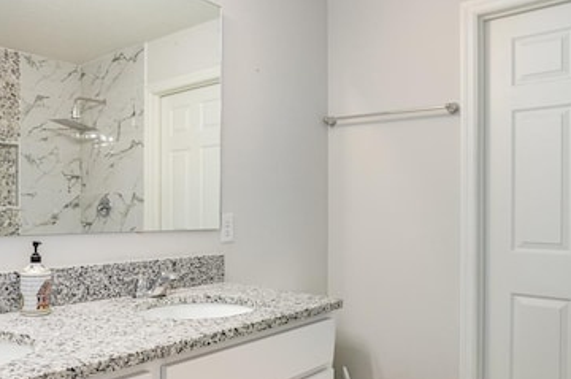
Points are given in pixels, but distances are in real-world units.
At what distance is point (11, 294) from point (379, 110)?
1.84 metres

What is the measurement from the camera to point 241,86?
2.13m

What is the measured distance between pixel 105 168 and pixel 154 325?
0.63 m

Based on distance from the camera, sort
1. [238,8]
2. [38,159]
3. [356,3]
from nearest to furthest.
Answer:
[38,159]
[238,8]
[356,3]

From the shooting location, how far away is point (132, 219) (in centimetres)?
168

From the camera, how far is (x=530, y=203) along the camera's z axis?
7.33 ft

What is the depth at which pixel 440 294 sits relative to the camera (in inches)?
92.4

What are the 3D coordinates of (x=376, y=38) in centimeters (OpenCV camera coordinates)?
(42, -72, 254)

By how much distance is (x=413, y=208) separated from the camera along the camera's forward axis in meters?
2.43

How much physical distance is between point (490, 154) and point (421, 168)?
28cm

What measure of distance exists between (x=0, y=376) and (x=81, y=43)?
3.67 feet

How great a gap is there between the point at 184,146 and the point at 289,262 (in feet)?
2.66

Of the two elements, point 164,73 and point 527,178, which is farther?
point 527,178

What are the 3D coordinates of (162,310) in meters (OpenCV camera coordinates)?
(-0.40, 0.39, 1.58)

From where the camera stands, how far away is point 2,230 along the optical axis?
1.32 metres

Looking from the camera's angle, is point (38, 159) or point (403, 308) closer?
point (38, 159)

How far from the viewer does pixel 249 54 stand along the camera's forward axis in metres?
2.17

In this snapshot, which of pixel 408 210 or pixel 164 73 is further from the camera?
pixel 408 210

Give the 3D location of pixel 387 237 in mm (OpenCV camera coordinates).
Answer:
(473, 230, 2491)

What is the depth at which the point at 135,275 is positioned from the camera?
64.3 inches

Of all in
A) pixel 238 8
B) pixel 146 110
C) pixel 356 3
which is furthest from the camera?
pixel 356 3

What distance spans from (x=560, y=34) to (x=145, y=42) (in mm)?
1635

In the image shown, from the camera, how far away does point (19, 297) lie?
1300 mm
